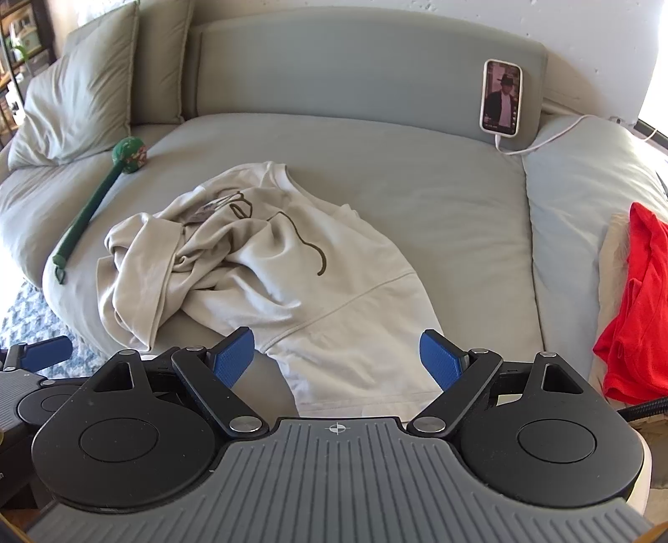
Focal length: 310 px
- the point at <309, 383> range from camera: 25 cm
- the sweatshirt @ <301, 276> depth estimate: 30 cm
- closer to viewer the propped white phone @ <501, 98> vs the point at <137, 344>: The point at <137, 344>
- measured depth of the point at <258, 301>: 28 cm
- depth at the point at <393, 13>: 51 cm
